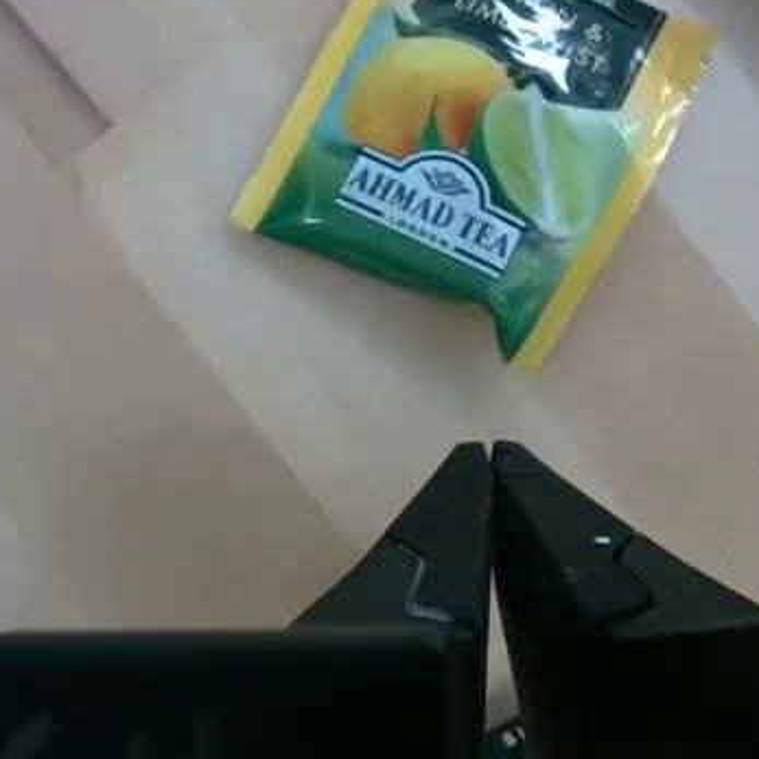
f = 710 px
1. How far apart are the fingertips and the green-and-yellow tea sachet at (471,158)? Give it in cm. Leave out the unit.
5.9
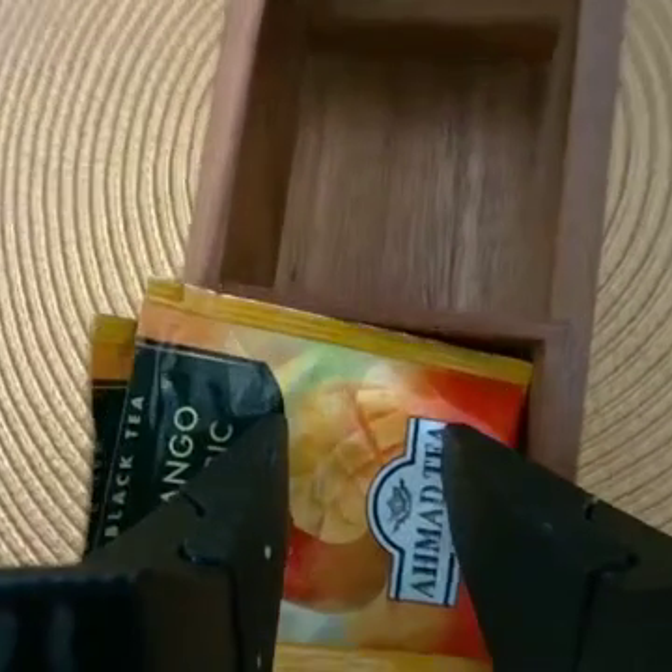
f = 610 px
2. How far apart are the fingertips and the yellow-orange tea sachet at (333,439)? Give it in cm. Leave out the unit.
0.8
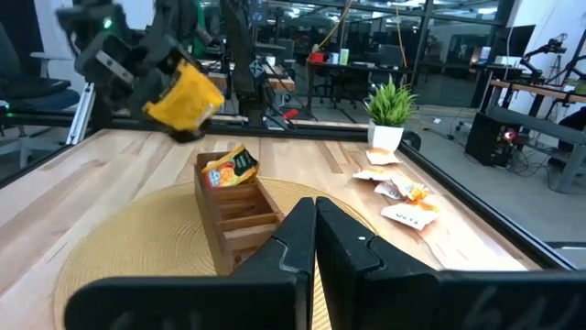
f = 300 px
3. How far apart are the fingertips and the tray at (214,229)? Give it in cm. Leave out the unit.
22.3
